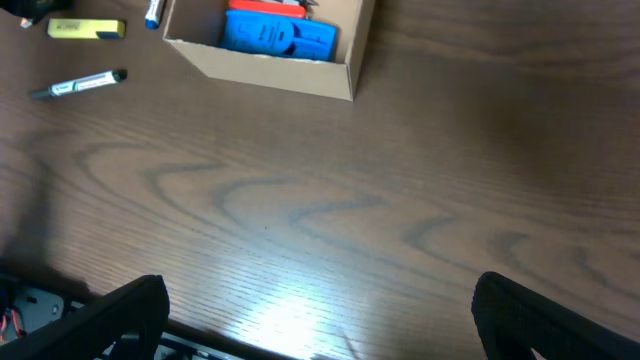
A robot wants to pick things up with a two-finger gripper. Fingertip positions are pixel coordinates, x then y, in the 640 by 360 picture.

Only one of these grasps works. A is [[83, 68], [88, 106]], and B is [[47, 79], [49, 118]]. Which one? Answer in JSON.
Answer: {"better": "A", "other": "off_balance"}

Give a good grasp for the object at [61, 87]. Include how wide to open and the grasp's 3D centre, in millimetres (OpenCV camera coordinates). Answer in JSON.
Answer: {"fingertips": [[77, 77], [79, 100]], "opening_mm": 34, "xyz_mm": [-328, -123, 442]}

